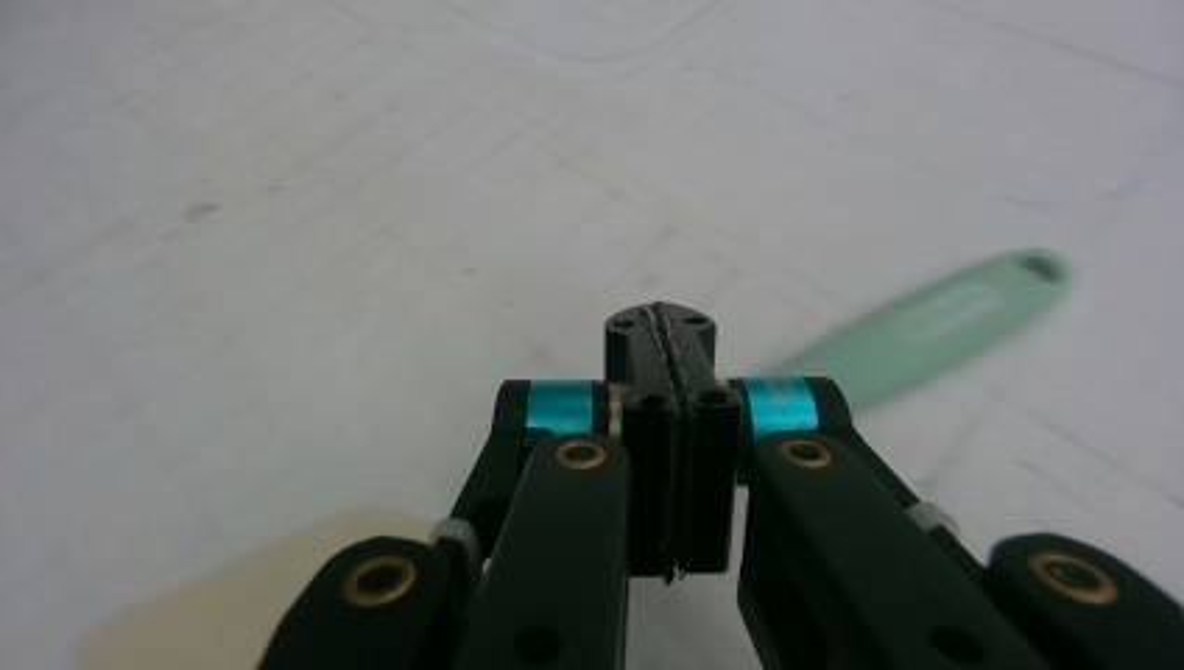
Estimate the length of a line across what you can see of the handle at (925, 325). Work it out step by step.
True size ≈ 1.8 cm
Edges: (910, 295), (948, 370)
Size in pixels = √((948 − 910)² + (370 − 295)²) = 84 px
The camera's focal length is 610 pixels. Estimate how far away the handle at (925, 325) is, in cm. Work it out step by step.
Distance = focal length × true size ÷ size in pixels = 610 × 1.8 ÷ 84 = 13.1 cm
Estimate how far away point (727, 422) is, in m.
0.07
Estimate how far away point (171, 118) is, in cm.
18.9
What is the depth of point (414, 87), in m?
0.19
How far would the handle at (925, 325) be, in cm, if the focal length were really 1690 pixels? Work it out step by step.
Distance = focal length × true size ÷ size in pixels = 1690 × 1.8 ÷ 84 = 36.2 cm
